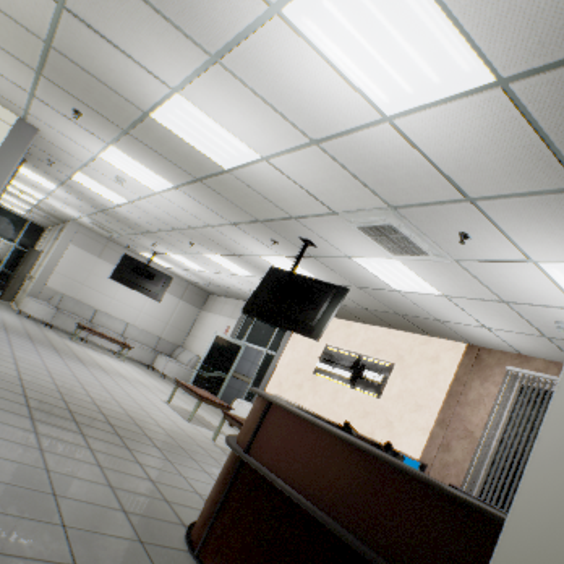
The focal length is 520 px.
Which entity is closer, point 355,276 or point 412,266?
point 412,266

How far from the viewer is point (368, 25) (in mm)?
2939

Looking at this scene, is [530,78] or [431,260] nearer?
[530,78]

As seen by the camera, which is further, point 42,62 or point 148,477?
point 42,62

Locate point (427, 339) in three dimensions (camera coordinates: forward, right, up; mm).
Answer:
(9419, 2787, -1102)

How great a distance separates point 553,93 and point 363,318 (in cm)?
827

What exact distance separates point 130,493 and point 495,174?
3.84 m

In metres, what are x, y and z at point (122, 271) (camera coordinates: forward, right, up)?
(15.74, -4.34, 0.22)

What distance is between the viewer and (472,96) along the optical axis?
2994 millimetres

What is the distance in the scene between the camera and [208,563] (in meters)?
3.42

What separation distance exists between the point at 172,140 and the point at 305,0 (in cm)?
350

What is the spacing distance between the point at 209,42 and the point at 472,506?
353 centimetres

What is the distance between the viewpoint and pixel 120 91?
18.7 ft

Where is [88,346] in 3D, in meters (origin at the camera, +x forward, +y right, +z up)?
(16.81, -5.66, -2.03)

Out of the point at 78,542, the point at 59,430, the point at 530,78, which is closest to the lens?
the point at 530,78

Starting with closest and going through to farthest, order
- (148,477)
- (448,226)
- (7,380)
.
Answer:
(448,226) → (148,477) → (7,380)

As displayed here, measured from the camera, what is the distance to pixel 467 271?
5529 mm

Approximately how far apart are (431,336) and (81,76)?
263 inches

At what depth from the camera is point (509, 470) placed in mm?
6951

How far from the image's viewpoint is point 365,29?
118 inches

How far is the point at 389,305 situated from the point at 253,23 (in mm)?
5848

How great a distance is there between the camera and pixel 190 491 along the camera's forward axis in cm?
523

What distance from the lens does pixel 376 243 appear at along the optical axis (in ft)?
19.5
